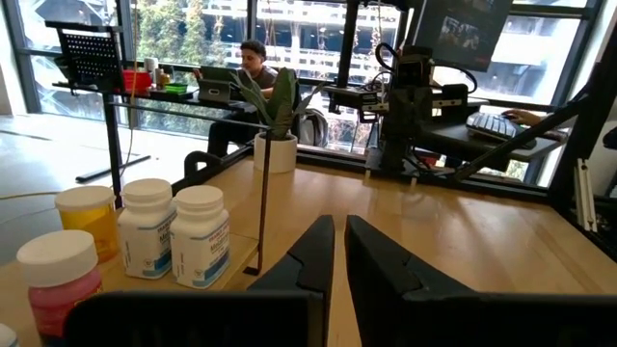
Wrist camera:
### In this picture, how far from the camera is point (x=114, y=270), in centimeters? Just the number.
30.2

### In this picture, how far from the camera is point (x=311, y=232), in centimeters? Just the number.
8.8

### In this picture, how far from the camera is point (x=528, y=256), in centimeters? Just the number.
46.2

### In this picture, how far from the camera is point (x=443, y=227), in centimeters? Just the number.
52.5

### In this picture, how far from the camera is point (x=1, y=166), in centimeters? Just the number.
249.5

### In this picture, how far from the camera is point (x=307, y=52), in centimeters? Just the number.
291.4

